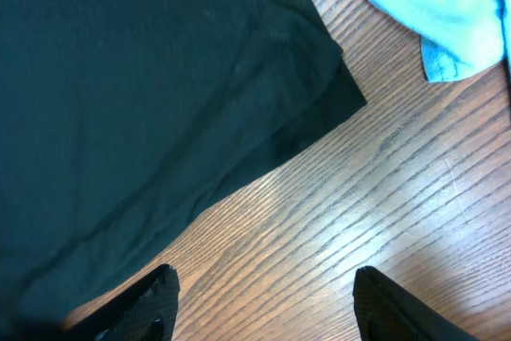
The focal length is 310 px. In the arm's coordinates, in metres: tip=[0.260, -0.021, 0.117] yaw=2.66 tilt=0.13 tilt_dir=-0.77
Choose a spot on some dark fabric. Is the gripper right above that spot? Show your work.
Dark fabric: at (142, 100)
Going straight down, the gripper lands at: (290, 150)
Gap right in the picture ≈ -0.104 m
Gap up in the picture ≈ 0.031 m
Picture right, in the arm's axes = (cos(yaw), sin(yaw)) = (cos(2.66), sin(2.66)) = (-0.886, 0.463)
Picture up, in the arm's axes = (-sin(yaw), cos(yaw)) = (-0.463, -0.886)
Move = gap right × picture right + gap up × picture up = -0.104 × (-0.886, 0.463) + 0.031 × (-0.463, -0.886) = (0.078, -0.076) m
New position = tip + move = (0.260, -0.021) + (0.078, -0.076) = (0.338, -0.097) m
Length of the move = √(0.078² + (-0.076)²) = 0.109 m
Lined up (within 0.02 m)? 0.109 ≥ 0.02, so no
